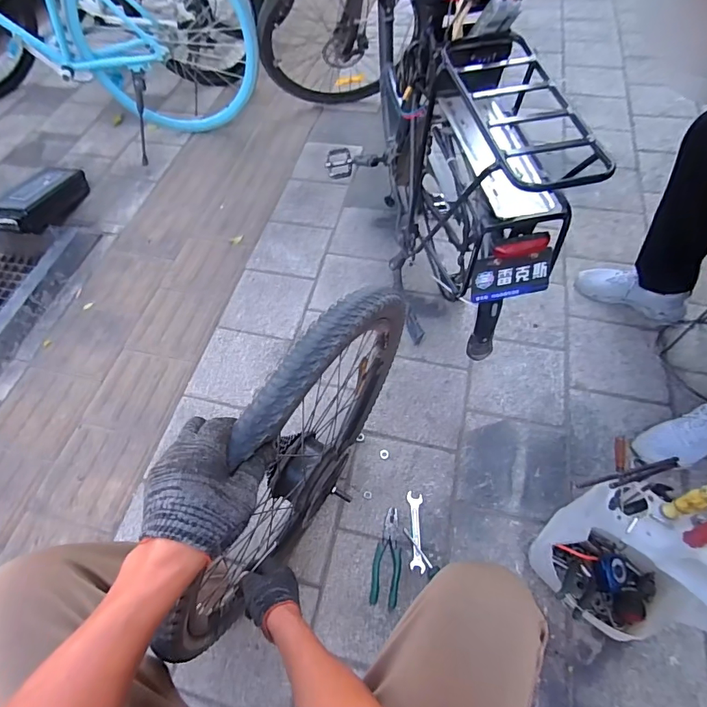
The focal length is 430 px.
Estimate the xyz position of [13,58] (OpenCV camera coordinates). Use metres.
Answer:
(-1.599, -1.371, 2.021)

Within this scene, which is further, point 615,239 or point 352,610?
point 615,239

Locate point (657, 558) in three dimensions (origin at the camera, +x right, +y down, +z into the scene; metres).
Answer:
(0.448, 0.307, 0.641)

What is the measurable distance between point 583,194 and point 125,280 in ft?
5.306

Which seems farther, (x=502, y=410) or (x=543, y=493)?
(x=502, y=410)

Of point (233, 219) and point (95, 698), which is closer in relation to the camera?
point (95, 698)

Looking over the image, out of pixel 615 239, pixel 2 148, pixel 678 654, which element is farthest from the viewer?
pixel 2 148

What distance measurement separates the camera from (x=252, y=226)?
59.66 inches

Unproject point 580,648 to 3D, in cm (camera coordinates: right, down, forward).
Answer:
(44.1, 58.0, 81.5)

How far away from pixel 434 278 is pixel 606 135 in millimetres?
1091

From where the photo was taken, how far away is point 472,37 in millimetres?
880

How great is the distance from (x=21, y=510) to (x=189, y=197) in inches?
47.78

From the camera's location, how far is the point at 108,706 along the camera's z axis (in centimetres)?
27.5

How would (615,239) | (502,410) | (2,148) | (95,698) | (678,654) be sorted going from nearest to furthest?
(95,698), (678,654), (502,410), (615,239), (2,148)

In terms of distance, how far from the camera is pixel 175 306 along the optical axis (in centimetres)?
131.1

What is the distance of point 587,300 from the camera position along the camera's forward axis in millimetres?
1318

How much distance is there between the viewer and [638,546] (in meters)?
0.644

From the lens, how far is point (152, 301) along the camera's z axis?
131.9cm

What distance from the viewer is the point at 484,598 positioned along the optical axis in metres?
0.442

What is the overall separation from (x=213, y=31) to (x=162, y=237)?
110.7cm

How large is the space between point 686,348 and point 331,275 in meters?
1.011

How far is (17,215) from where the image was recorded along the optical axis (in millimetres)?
1346

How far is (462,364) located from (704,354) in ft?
2.117
